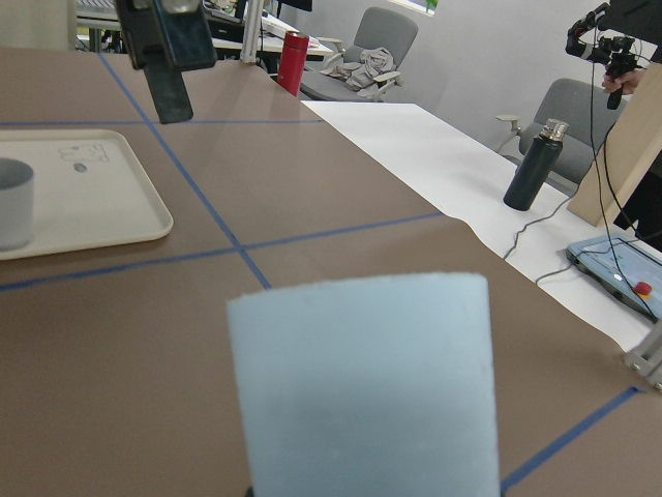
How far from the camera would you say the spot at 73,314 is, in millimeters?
479 millimeters
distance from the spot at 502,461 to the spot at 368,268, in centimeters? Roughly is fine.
29 centimeters
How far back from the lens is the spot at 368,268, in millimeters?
664 millimeters
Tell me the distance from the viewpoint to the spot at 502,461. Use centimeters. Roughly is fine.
46 centimeters
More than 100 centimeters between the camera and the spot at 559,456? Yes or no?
no
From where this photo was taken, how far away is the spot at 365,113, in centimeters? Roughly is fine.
156 centimeters
